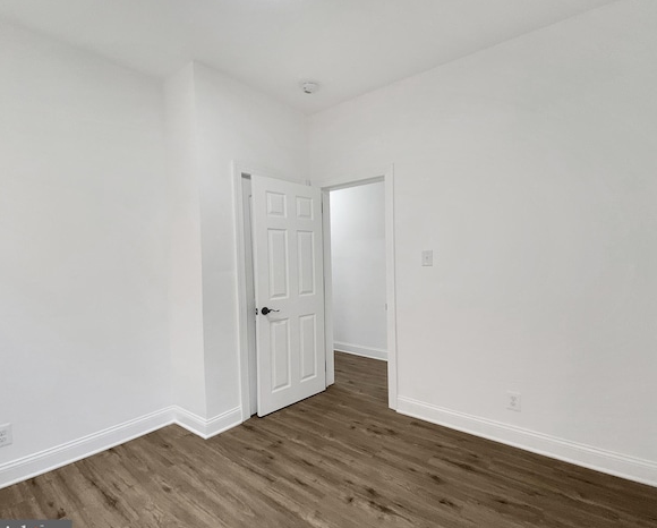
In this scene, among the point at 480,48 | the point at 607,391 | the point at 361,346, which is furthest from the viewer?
the point at 361,346

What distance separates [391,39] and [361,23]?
270 mm

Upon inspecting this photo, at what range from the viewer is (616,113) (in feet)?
6.41

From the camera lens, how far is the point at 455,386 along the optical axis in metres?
2.62

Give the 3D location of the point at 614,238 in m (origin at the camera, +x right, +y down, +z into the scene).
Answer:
(1.74, -0.15, 1.98)

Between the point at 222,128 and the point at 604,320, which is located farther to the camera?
the point at 222,128

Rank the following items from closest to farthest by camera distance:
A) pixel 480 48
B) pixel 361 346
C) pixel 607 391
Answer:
pixel 607 391 → pixel 480 48 → pixel 361 346

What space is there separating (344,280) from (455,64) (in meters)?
3.11

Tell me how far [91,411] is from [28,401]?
38cm

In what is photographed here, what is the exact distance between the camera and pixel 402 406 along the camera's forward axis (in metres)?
2.92

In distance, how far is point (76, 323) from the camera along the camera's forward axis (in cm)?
241

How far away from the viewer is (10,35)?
2.14 metres

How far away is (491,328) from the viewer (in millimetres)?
2436

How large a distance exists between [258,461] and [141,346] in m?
1.31

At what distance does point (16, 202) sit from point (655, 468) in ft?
13.6

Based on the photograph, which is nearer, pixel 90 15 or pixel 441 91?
pixel 90 15

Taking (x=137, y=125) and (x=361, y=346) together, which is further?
(x=361, y=346)

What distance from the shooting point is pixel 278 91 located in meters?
3.01

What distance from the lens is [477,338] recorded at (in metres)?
2.50

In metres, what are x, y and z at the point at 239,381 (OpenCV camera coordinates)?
(-0.74, 0.98, 2.85)

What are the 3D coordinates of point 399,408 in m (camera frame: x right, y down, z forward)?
(0.62, 1.26, 2.93)

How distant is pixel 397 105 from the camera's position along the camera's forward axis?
2857 millimetres

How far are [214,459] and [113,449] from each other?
0.81 m
